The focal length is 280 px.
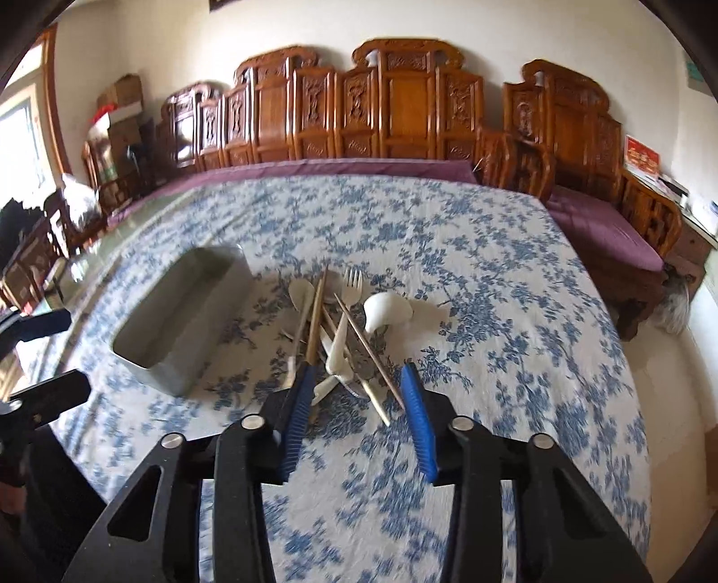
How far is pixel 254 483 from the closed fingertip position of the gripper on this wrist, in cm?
7.9

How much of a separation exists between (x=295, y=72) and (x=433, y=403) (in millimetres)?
1552

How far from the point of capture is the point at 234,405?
0.782ft

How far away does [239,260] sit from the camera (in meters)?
0.322

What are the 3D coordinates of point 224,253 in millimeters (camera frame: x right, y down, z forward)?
(-191, -71, 362)

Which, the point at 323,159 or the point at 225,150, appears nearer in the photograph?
the point at 323,159

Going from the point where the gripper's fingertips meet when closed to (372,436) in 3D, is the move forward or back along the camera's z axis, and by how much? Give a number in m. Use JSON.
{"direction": "forward", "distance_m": 0.086}

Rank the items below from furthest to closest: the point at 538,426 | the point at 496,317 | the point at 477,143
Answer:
the point at 477,143
the point at 496,317
the point at 538,426

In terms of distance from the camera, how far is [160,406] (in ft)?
0.763

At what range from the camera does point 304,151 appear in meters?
1.241

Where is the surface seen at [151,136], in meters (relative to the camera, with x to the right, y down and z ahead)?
(-1.519, -1.229, 1.323)

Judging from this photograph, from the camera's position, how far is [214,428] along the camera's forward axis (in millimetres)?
219

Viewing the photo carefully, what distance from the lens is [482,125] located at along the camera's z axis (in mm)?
941

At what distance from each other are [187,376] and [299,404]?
0.222m

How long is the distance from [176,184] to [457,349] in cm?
182.5

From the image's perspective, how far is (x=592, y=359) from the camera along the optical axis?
9.35 inches

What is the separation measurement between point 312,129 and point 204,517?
1.460 meters

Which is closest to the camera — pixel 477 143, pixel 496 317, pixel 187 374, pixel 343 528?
pixel 343 528

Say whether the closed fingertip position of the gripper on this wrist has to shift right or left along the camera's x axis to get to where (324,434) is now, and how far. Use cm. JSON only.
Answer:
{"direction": "left", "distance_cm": 3.0}

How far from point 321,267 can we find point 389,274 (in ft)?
0.315

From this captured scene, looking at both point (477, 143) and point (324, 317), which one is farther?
point (477, 143)

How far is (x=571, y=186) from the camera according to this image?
94.7cm

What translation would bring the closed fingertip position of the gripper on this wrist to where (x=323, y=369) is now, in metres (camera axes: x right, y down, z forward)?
(-0.035, 0.029, 0.137)

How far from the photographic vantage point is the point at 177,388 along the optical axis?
0.770 ft

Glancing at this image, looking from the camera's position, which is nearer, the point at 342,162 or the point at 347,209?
the point at 347,209

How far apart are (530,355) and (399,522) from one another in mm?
215

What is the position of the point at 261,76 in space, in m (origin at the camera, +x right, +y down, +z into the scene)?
(-0.517, -1.219, 1.042)
